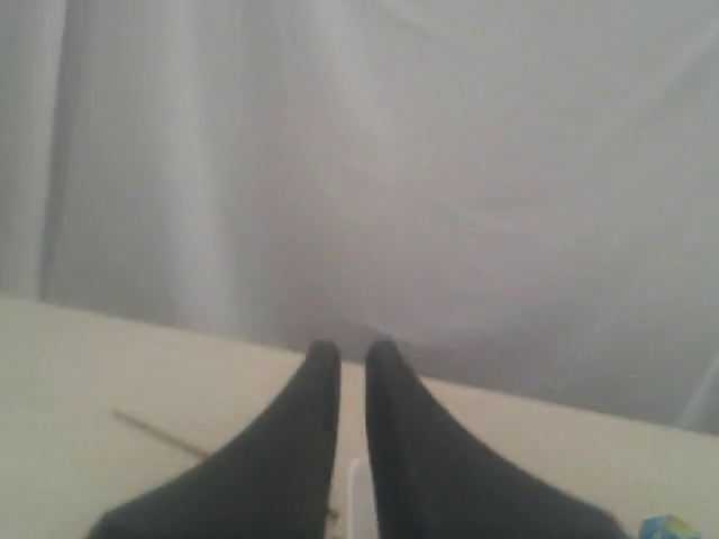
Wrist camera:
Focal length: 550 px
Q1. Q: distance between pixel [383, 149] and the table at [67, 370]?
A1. 47.0 cm

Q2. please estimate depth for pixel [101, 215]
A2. 76.8 cm

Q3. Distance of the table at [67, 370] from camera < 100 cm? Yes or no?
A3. Yes

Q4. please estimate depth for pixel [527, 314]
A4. 91.5 cm

